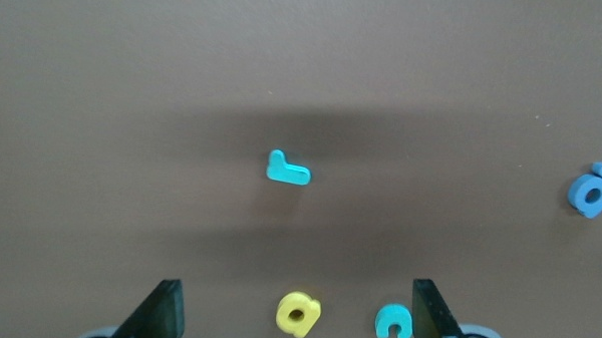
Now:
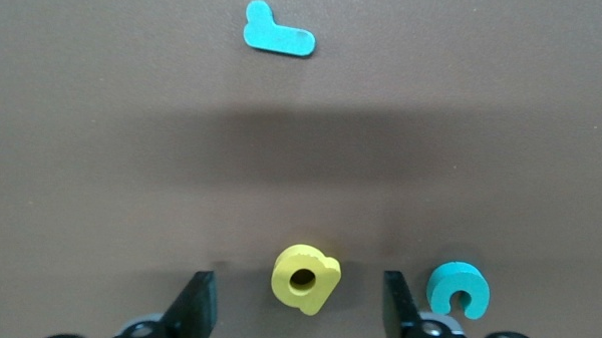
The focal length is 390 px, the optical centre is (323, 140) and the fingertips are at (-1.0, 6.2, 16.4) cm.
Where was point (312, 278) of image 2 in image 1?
[301, 315]
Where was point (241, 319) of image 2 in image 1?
out of view
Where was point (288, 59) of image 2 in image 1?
[292, 186]
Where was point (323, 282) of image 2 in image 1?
[309, 317]
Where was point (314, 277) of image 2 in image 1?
[303, 314]
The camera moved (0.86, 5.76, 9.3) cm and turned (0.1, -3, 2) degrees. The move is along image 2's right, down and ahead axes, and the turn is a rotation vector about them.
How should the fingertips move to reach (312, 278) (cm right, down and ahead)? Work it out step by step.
Match in image 1: (301, 315)
Lens distortion: small
Without the rotation = (301, 315) rotated by (-0.1, 3, -2) degrees = (328, 316)
Shift in y = 316 − 278 = 38 px
Pixels from centre = 316 − 140 = 176 px
Depth = (focal length × move down − pixels from centre × move ahead) ÷ shift = (390 × 5.76 − 176 × 9.3) ÷ 38 = (2246.4 − 1636.8) ÷ 38 = 609.6 ÷ 38 = 16.0 cm
Right of the camera = (x − centre x) × depth ÷ focal length = (312 − 323) × 16.0 ÷ 390 = -0.5 cm
Down from the camera = (y − centre y) × depth ÷ focal length = (278 − 140) × 16.0 ÷ 390 = 5.7 cm
Offset = (right, down, depth) − fingertips = (-0.5, 5.7, 16.0) − (-1.0, 6.2, 16.4) = (0.5, -0.5, -0.4) cm
Would closing now pinch that exact spot? yes
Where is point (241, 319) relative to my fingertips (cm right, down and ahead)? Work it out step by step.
Match in image 1: out of view, so can't triangulate
Estimated depth ≈ 16.6 cm
Right of the camera = (x − centre x) × depth ÷ focal length = (241 − 323) × 16.6 ÷ 390 = -3.5 cm
Down from the camera = (y − centre y) × depth ÷ focal length = (319 − 140) × 16.6 ÷ 390 = 7.6 cm
Offset = (right, down, depth) − fingertips = (-3.5, 7.6, 16.6) − (-1.0, 6.2, 16.4) = (-2.5, 1.4, 0.2) cm
Would closing now pinch that exact spot? maybe
